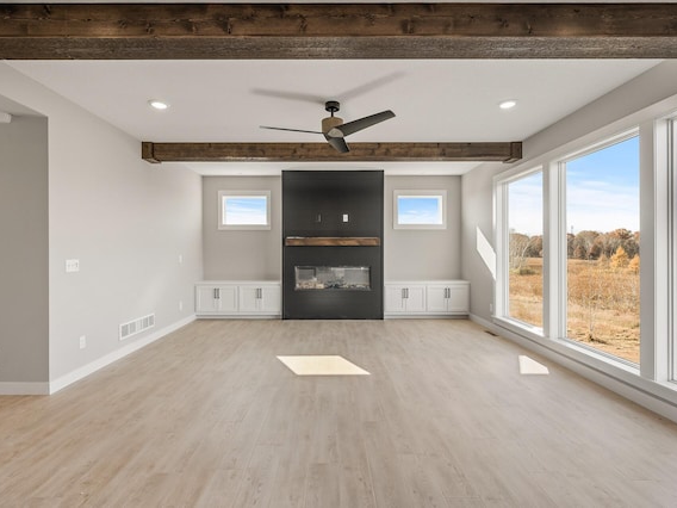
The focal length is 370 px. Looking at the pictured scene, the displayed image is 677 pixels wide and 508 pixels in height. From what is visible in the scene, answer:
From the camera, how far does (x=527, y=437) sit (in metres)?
2.49

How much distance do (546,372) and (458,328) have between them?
85.6 inches

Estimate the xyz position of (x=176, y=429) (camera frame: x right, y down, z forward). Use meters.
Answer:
(-1.15, 1.25, 2.60)

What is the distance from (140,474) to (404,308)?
5298 millimetres

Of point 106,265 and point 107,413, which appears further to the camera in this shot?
point 106,265

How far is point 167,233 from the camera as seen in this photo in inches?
224

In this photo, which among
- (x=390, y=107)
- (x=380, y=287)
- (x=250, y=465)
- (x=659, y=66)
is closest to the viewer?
(x=250, y=465)

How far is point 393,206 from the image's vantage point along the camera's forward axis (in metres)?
7.18

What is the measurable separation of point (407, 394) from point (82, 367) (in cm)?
324

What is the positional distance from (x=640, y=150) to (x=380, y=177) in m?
4.20

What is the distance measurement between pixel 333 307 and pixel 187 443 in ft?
14.7

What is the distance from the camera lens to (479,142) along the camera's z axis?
198 inches

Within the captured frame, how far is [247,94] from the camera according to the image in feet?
11.2

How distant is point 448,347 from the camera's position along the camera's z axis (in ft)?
15.8

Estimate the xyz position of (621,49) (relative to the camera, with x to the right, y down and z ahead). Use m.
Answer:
(1.80, -1.30, 2.33)

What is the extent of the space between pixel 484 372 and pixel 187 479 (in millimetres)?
2960

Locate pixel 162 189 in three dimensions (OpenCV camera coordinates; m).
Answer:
(-2.66, -0.98, 5.53)

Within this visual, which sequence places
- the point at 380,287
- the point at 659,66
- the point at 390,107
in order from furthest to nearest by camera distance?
the point at 380,287, the point at 390,107, the point at 659,66

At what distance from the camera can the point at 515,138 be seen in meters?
4.85

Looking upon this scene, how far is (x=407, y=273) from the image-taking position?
286 inches

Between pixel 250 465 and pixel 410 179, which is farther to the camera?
pixel 410 179

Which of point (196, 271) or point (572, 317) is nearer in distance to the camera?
point (572, 317)

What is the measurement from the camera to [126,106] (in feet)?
12.1
